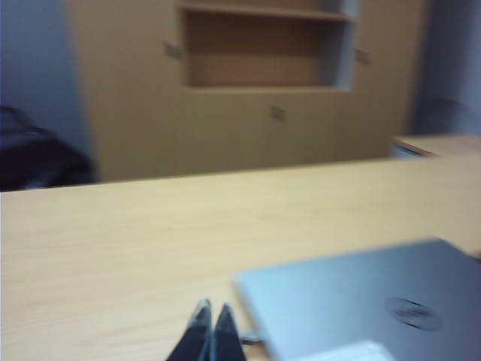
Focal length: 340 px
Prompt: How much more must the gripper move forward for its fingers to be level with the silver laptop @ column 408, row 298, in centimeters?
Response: 20.7 cm ahead.

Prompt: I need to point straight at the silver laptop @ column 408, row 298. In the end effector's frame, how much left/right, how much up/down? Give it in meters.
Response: It's 0.187 m to the right and 0.219 m down in the gripper's frame.

